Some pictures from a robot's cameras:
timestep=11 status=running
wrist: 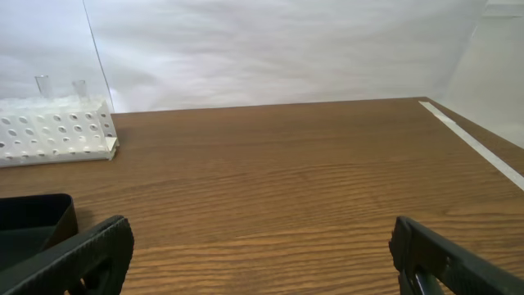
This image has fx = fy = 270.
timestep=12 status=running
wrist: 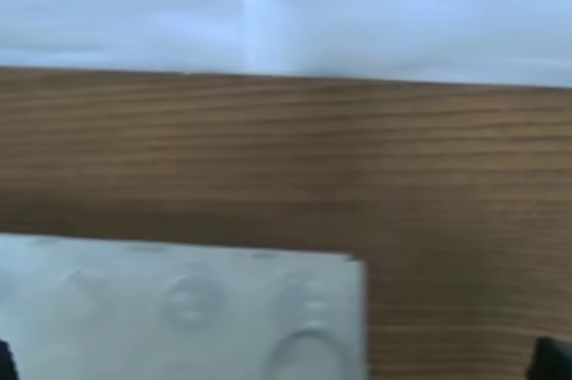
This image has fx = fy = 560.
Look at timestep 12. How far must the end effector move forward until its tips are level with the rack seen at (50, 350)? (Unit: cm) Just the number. 3.1
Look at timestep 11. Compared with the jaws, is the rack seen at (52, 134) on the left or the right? left
